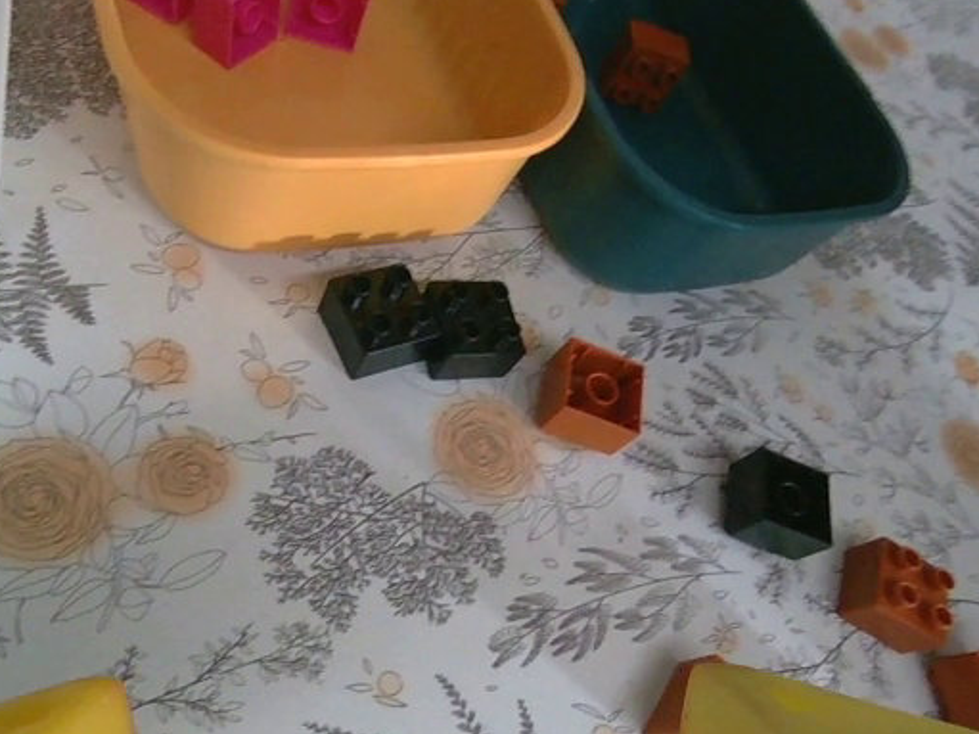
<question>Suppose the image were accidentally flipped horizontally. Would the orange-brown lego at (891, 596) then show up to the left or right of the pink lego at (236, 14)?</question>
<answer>left</answer>
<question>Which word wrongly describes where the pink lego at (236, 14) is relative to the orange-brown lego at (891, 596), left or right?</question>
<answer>right</answer>
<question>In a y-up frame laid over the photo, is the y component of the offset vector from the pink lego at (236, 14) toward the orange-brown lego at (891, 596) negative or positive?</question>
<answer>negative</answer>
